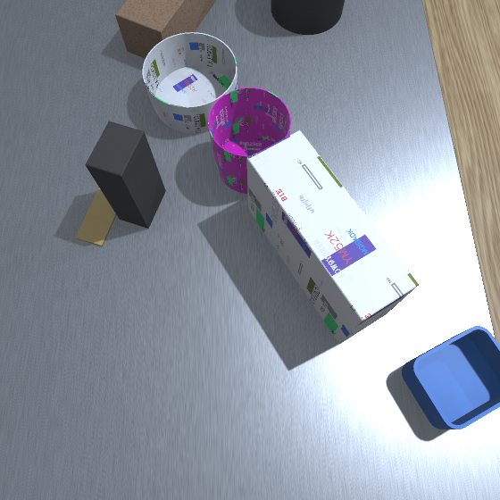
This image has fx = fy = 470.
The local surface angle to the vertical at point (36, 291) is 90 degrees.
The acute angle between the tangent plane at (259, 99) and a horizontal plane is 90 degrees.
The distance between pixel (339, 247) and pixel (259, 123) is 223 millimetres.
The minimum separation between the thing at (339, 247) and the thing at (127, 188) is 102 millimetres.
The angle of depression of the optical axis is 69 degrees.
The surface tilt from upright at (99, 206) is 90 degrees.
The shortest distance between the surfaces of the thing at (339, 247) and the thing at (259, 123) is 7 millimetres.
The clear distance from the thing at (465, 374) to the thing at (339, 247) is 52 millimetres.
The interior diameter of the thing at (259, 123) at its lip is 86 millimetres.
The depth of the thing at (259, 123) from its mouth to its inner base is 81 millimetres.
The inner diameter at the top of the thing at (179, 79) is 110 millimetres.
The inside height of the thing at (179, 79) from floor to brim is 53 millimetres.
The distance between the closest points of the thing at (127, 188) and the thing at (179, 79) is 82 millimetres.
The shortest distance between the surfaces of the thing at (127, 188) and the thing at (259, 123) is 64 millimetres.
